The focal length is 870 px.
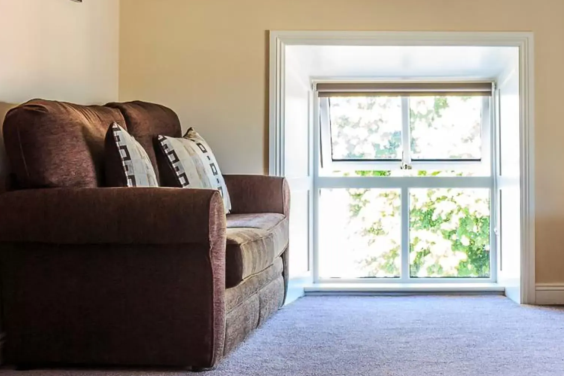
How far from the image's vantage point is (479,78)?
5972mm

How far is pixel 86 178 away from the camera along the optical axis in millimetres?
3526

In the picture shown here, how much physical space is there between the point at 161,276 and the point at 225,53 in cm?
217

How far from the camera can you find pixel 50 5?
4.06m

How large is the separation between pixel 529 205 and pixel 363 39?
4.57ft

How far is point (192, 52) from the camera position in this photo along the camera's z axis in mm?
5179

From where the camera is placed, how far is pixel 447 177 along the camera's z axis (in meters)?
5.97

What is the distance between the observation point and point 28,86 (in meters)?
3.81

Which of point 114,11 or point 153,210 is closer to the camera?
point 153,210

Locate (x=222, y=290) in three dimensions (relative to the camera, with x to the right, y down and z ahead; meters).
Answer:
(-0.22, 0.39, 3.37)

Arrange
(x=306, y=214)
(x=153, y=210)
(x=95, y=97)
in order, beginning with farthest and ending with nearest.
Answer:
(x=306, y=214) > (x=95, y=97) > (x=153, y=210)

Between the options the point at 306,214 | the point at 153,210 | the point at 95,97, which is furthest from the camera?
the point at 306,214

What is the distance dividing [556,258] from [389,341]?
1611 millimetres

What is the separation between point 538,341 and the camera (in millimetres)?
3885

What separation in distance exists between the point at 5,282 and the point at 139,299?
1.74 feet

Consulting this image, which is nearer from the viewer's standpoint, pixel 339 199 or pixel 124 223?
pixel 124 223

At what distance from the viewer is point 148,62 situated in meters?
5.20

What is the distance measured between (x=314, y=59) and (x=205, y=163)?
143 cm

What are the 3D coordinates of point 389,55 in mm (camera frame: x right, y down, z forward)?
(674, -830, 5387)

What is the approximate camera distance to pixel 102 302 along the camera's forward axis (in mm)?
3366

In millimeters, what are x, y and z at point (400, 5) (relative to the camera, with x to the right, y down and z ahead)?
(699, -1083, 5071)

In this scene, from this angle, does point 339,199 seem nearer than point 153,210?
No

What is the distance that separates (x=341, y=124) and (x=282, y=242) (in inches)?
66.9
